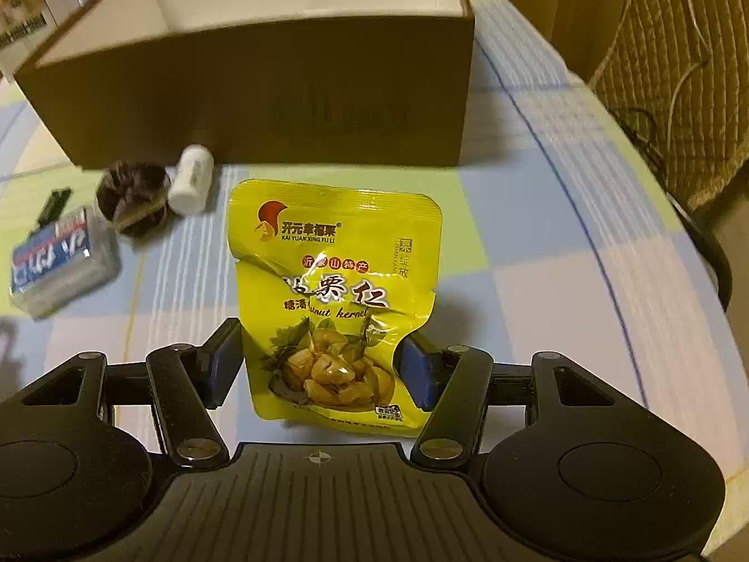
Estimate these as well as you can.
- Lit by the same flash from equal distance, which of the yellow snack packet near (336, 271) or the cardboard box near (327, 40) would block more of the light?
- The cardboard box
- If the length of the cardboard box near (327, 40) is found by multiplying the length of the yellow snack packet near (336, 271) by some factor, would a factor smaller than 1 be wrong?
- Yes
